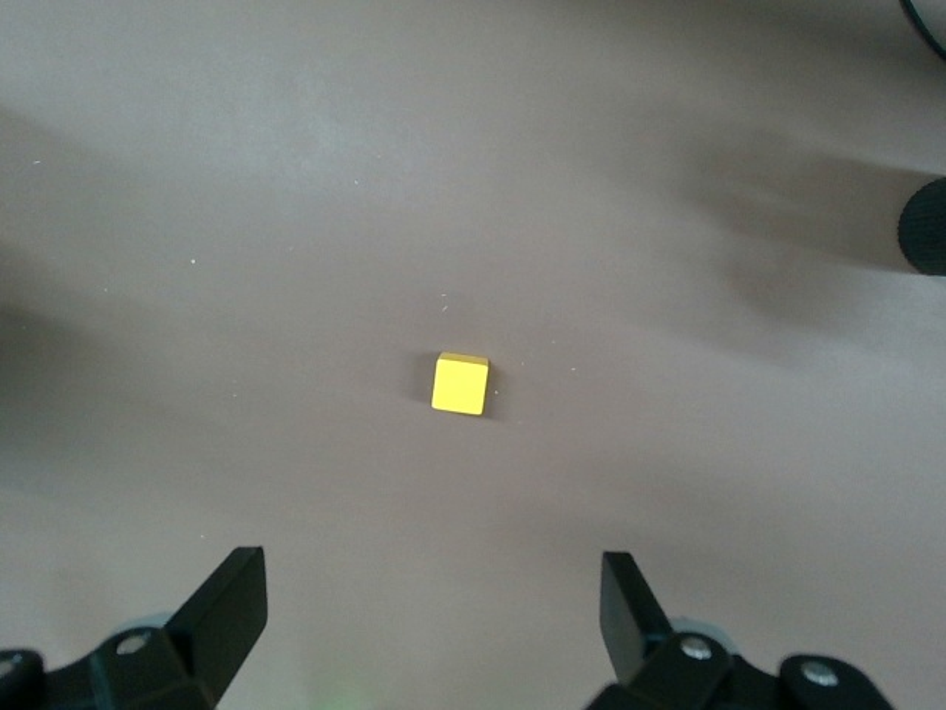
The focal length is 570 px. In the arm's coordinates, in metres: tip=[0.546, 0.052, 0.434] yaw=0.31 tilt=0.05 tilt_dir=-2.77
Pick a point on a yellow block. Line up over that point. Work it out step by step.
Yellow block: at (461, 376)
Going straight down, the gripper lands at: (483, 371)
Gap right in the picture ≈ -0.021 m
Gap up in the picture ≈ -0.006 m
Picture right, in the arm's axes = (cos(yaw), sin(yaw)) = (cos(0.31), sin(0.31)) = (0.952, 0.305)
Picture up, in the arm's axes = (-sin(yaw), cos(yaw)) = (-0.305, 0.952)
Move = gap right * picture right + gap up * picture up = -0.021 * (0.952, 0.305) + (-0.006) * (-0.305, 0.952) = (-0.018, -0.012) m
Goal = tip + move = (0.546, 0.052) + (-0.018, -0.012) = (0.528, 0.040) m
Length of the move = sqrt((-0.018)^2 + (-0.012)^2) = 0.022 m
Lined up before the move (within 0.02 m)? 0.022 >= 0.02, so no
